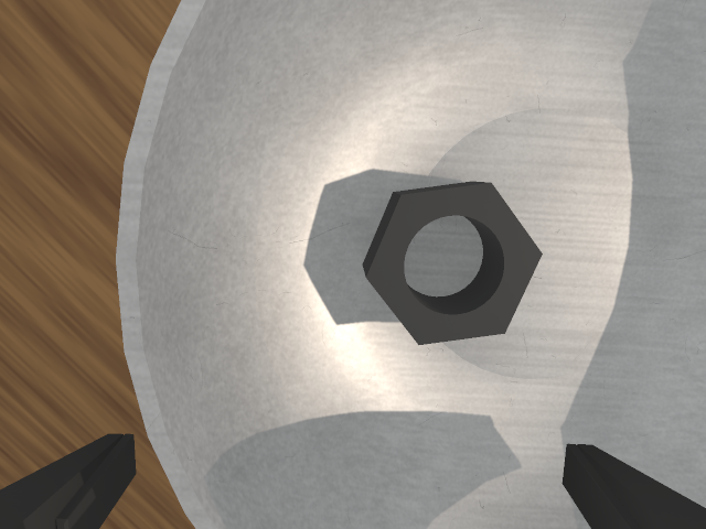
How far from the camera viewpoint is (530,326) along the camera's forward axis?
0.137m

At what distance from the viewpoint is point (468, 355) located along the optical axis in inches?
5.41

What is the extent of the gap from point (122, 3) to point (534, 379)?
0.435ft

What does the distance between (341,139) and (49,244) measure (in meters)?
0.076

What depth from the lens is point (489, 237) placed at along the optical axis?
0.122m

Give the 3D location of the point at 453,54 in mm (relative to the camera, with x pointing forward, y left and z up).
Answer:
(121, -22, 46)

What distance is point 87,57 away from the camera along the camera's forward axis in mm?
127

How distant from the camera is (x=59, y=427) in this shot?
0.465ft

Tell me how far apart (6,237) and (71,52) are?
0.154ft

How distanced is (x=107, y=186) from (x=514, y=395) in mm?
112

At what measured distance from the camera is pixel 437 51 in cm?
12.0

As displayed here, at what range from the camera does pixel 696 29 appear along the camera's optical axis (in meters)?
0.118

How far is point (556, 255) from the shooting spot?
0.134m

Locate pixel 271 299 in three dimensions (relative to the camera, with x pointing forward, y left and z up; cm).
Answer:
(11.8, 1.7, -0.7)
